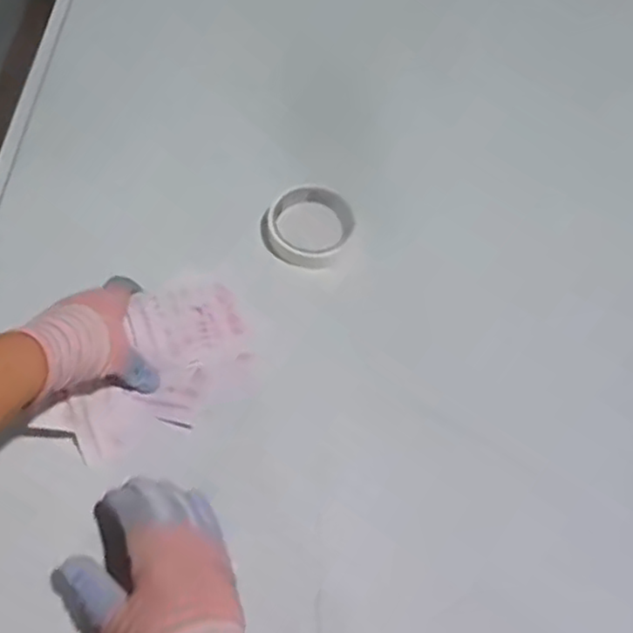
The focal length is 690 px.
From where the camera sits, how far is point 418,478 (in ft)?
2.04

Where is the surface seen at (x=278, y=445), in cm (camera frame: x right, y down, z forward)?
(-3.5, 11.7, 63.7)

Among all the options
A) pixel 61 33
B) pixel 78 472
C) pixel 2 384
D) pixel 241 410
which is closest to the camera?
pixel 2 384

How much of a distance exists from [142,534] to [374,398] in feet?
0.87

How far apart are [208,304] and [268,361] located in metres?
0.08

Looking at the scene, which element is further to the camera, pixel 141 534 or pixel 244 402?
pixel 244 402

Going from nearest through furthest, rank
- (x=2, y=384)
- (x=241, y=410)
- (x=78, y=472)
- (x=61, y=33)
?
1. (x=2, y=384)
2. (x=78, y=472)
3. (x=241, y=410)
4. (x=61, y=33)

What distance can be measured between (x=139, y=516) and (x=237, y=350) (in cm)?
19.0

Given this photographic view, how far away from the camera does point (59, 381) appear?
1.548 feet

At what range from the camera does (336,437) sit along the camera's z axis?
0.64 metres

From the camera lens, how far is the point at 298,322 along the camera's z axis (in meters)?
0.66

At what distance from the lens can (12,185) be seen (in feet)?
2.26

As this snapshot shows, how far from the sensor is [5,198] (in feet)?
2.22

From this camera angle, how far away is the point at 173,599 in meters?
0.43

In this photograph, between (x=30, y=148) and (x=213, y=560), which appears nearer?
(x=213, y=560)

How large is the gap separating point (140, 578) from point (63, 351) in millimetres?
156

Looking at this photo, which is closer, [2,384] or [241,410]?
[2,384]

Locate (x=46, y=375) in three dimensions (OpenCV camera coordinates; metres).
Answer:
(-0.180, 0.039, 0.453)

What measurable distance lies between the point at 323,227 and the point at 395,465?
0.24 metres

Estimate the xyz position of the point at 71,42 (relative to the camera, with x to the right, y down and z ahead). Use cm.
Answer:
(-29.9, -33.4, 80.5)

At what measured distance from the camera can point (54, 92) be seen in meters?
0.77

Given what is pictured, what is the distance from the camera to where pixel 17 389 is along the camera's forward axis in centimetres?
43.1

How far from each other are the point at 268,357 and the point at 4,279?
0.857 ft
